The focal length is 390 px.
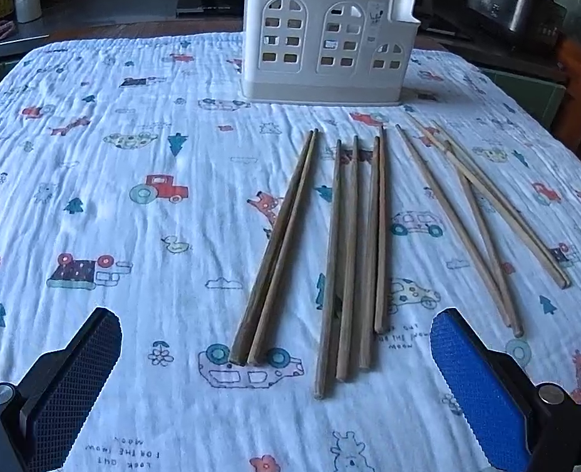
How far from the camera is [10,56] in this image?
58.0 cm

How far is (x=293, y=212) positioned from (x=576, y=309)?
248 mm

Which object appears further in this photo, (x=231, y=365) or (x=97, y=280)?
(x=97, y=280)

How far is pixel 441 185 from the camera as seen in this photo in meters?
0.33

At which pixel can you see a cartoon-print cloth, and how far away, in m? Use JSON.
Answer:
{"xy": [84, 206], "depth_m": 0.265}

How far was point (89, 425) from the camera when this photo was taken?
16.1 centimetres

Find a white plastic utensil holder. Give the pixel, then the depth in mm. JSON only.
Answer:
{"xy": [326, 40], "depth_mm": 361}

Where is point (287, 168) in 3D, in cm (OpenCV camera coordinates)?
(-0.2, -5.7, 32.4)

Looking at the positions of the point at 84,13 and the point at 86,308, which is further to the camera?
the point at 84,13

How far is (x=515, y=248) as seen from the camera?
29.0 centimetres

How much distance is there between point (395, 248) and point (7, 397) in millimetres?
253

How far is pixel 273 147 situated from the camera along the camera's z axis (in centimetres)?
34.1

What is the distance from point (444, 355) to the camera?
10.9cm

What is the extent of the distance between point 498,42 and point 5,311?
1.25 meters

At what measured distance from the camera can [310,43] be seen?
0.36 m

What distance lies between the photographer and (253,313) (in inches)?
8.68

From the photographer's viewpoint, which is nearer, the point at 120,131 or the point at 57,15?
the point at 120,131

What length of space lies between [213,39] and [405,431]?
56.6 centimetres

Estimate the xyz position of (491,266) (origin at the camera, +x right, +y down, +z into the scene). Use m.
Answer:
(0.154, 0.026, 0.269)
